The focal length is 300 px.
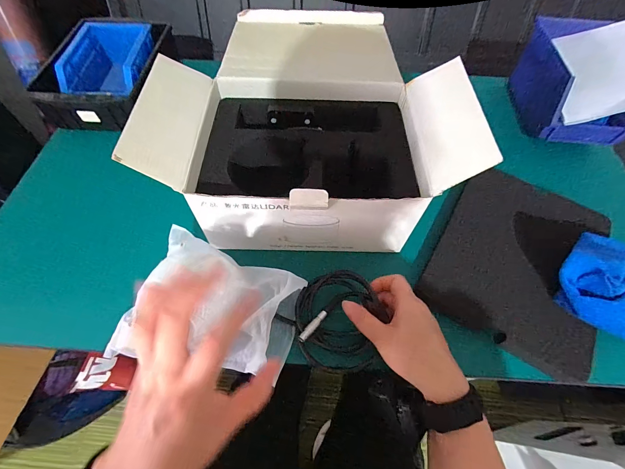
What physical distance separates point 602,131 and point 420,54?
1.679 ft

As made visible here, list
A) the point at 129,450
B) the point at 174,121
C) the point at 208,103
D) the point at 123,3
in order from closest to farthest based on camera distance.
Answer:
the point at 129,450 → the point at 174,121 → the point at 208,103 → the point at 123,3

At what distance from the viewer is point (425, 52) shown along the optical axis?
2.787ft

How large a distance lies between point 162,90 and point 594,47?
69.3 cm

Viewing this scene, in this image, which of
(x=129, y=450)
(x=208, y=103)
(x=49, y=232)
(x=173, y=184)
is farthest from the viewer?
(x=49, y=232)

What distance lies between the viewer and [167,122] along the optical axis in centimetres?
35.0

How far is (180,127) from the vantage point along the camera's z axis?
356 millimetres

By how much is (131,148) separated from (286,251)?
0.750 ft

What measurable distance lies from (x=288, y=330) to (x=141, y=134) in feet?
0.916

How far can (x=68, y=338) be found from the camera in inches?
23.34

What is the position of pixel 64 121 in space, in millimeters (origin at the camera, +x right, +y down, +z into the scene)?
(-434, -197, 521)

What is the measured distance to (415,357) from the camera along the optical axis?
0.959ft

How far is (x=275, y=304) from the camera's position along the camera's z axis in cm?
27.0

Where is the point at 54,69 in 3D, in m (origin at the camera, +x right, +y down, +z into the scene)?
(-0.443, -0.284, 0.512)

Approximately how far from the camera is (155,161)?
319 mm

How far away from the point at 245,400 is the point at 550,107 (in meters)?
0.621

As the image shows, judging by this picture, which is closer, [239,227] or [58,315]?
[239,227]

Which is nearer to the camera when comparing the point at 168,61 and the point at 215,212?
the point at 215,212

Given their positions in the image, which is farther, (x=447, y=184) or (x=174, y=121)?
(x=174, y=121)

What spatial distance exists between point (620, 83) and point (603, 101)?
0.044m

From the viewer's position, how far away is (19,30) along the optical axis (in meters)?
1.046

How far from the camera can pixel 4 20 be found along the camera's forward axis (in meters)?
1.002

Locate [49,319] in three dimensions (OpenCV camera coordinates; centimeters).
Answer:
(-49.8, 16.2, 56.1)
